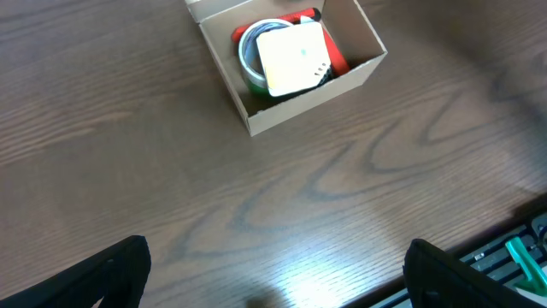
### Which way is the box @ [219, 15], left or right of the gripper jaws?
My answer: left.

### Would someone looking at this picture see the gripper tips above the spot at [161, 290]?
Yes.

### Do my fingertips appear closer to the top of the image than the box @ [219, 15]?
No.

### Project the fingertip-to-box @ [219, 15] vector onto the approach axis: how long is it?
Approx. 12 inches.

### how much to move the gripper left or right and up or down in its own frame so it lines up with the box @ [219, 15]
It's 3 inches to the left and 3 inches up.

